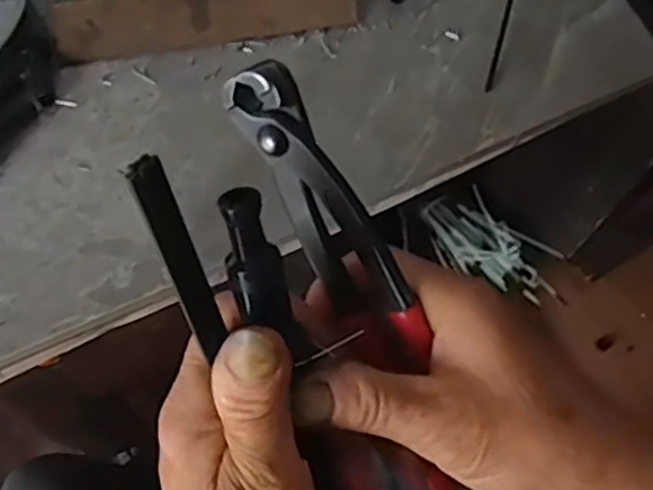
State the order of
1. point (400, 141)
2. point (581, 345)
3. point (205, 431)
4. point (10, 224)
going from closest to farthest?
1. point (205, 431)
2. point (10, 224)
3. point (400, 141)
4. point (581, 345)

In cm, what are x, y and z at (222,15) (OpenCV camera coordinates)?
(-6.2, -13.7, 42.0)

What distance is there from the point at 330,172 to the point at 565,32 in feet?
0.867

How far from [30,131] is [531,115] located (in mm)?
282

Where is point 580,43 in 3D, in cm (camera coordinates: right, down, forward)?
(14.7, -11.9, 44.4)

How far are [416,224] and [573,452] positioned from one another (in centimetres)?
100.7

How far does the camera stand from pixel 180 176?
1.250ft

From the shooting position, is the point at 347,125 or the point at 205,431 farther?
the point at 347,125

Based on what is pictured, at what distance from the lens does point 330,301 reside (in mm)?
280

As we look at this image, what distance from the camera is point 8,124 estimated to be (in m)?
0.389

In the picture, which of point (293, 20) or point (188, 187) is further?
point (293, 20)

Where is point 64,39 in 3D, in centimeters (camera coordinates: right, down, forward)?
(-15.4, -12.1, 40.3)

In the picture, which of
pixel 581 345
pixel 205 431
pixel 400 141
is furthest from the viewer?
pixel 581 345

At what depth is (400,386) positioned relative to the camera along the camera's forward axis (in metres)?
0.246

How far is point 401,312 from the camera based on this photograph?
26.4cm

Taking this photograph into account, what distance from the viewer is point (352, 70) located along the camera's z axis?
1.395ft

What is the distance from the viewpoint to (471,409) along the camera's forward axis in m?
0.244

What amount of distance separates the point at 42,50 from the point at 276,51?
0.461 feet

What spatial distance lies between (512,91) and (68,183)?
0.254 metres

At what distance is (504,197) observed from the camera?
1.112 m

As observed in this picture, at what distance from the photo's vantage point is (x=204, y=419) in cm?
23.6

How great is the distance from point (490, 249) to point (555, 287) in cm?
13.4

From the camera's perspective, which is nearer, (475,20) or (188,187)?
(188,187)
